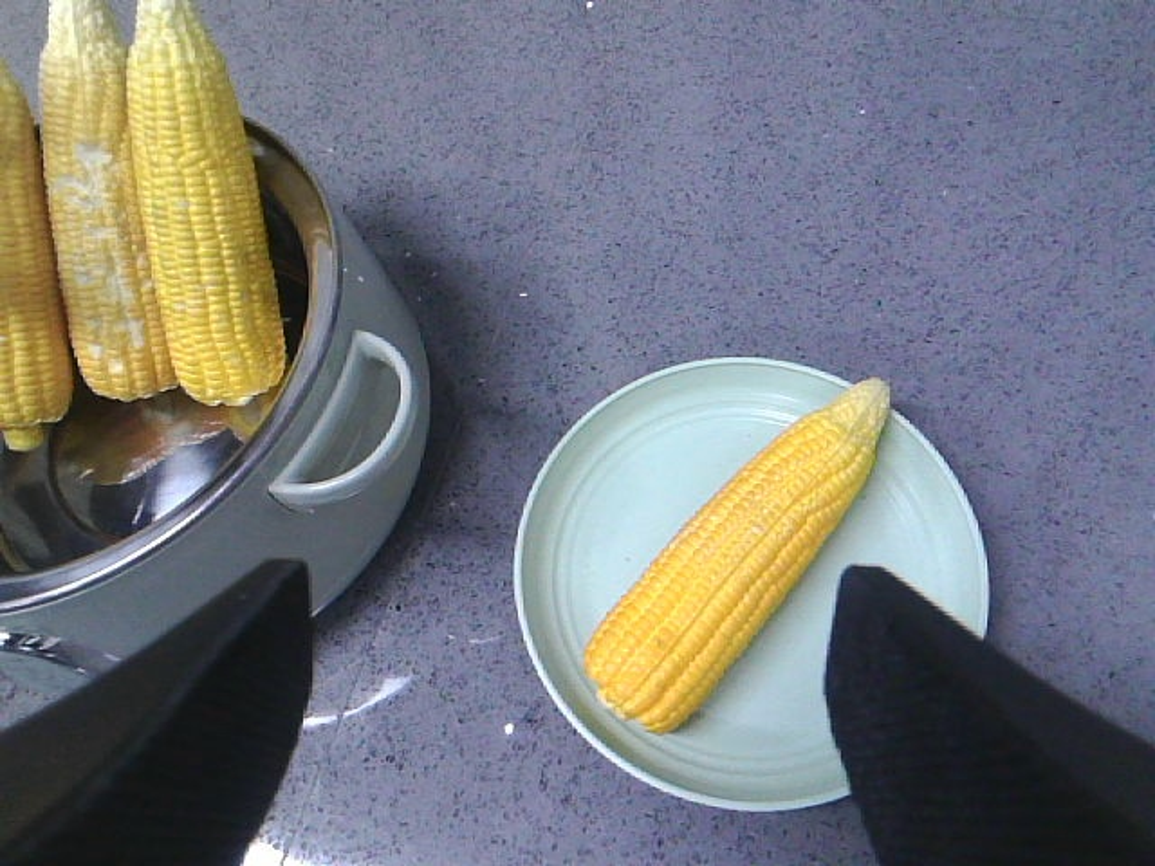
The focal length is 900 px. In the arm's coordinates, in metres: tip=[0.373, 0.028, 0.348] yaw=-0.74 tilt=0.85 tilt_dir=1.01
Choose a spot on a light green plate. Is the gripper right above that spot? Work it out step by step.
Light green plate: pixel (652, 451)
Where the gripper would land: (693, 775)
Gap right in the image ≈ -0.013 m
Gap up in the image ≈ 0.142 m
Image right, in the arm's axes = (cos(yaw), sin(yaw)) = (cos(-0.74), sin(-0.74)) = (0.738, -0.674)
Image up, in the arm's axes = (-sin(yaw), cos(yaw)) = (0.674, 0.738)
Move = gap right × image right + gap up × image up = -0.013 × (0.738, -0.674) + 0.142 × (0.674, 0.738) = (0.086, 0.114) m
Goal = tip + move = (0.373, 0.028) + (0.086, 0.114) = (0.459, 0.142) m
Length of the move = √(0.086² + 0.114²) = 0.143 m
Lined up (within 0.02 m)? 0.143 ≥ 0.02, so no
